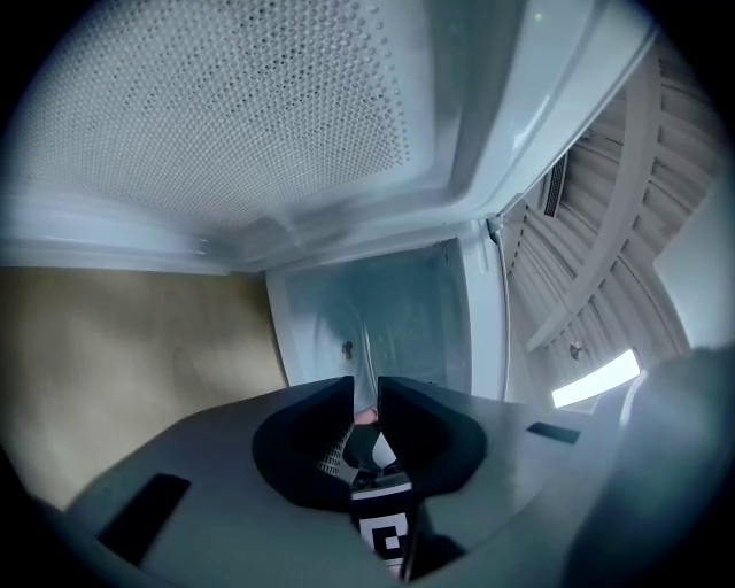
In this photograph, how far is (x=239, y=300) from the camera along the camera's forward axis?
170 mm

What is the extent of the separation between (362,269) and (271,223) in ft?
1.04

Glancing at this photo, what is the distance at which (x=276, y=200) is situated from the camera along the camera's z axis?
7.4 cm

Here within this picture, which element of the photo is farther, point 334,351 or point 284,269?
point 334,351

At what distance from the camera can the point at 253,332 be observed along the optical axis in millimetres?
180

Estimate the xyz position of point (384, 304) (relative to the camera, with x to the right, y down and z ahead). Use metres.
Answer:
(0.039, 0.025, 0.408)

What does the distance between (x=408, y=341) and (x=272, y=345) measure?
0.30 metres

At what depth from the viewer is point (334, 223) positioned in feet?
0.35

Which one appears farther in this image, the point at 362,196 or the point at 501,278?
the point at 501,278

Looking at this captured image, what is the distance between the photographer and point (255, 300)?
191mm

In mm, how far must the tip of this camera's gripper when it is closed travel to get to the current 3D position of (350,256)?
106

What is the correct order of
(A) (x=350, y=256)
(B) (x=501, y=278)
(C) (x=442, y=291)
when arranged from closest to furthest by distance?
(B) (x=501, y=278) < (A) (x=350, y=256) < (C) (x=442, y=291)

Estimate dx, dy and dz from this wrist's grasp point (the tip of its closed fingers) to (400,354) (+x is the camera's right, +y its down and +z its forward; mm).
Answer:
(71, 94, 298)

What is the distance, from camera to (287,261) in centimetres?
16.2

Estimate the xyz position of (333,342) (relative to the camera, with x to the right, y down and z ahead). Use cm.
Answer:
(-5.7, 8.2, 28.2)

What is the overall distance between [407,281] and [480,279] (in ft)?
0.86

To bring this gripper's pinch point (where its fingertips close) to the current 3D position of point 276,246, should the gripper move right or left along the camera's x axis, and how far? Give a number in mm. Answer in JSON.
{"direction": "left", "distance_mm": 79}

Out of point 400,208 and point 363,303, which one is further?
point 363,303

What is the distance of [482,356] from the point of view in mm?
131

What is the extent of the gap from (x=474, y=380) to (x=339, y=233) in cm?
17.0

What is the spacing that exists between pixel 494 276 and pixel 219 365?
0.861ft

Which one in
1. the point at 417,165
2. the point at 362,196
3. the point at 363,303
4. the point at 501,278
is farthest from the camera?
the point at 363,303

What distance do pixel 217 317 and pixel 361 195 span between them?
0.17 meters

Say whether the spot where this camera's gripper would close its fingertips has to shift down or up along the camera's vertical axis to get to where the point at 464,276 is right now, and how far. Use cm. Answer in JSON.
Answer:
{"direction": "up", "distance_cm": 6.8}

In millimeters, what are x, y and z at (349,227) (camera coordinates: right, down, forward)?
(-12, -45, 113)

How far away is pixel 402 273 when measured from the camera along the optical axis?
0.39 metres

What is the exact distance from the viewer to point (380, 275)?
0.40 m
